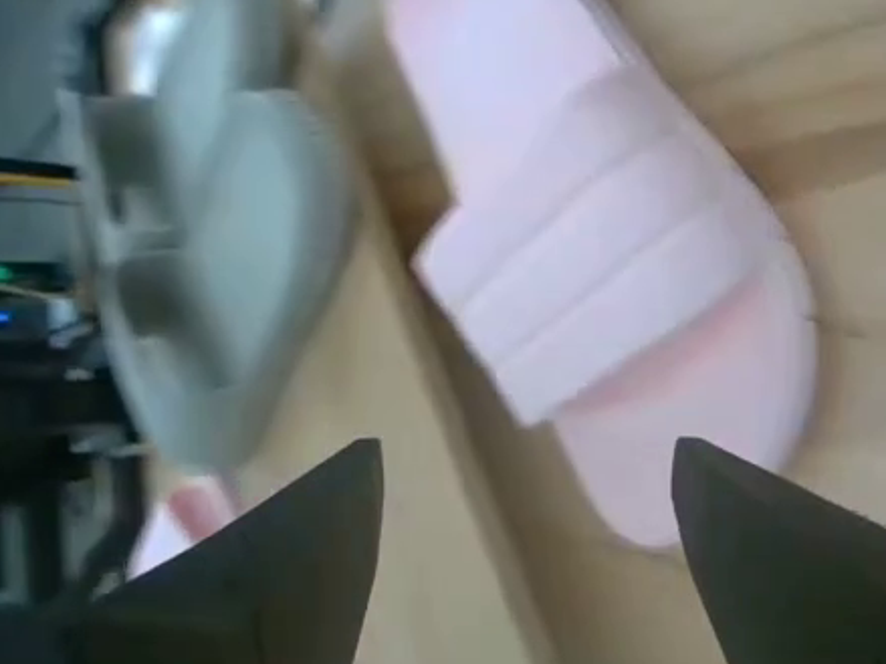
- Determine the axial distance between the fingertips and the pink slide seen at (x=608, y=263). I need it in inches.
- I'd say 3.3in.
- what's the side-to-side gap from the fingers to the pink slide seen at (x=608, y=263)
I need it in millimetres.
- Roughly 27mm to the right.
